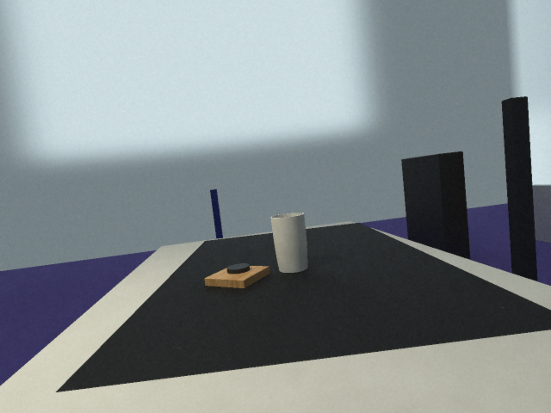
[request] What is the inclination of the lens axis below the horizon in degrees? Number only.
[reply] 5
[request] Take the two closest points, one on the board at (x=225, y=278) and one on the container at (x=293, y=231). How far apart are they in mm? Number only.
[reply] 16
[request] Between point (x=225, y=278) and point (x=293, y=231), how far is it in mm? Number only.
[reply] 123
